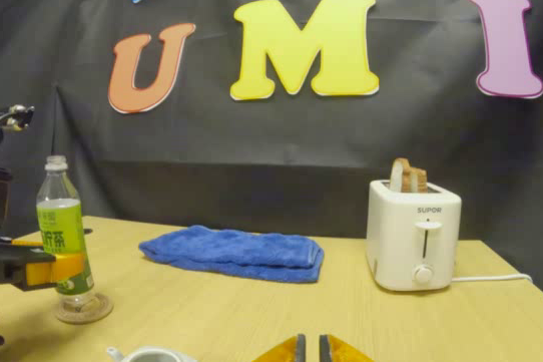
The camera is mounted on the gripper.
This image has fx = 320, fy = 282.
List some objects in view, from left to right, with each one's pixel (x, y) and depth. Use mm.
round coaster: [98, 306], 352 mm
orange letter: [123, 95], 792 mm
blue towel: [269, 257], 559 mm
white toaster: [412, 238], 447 mm

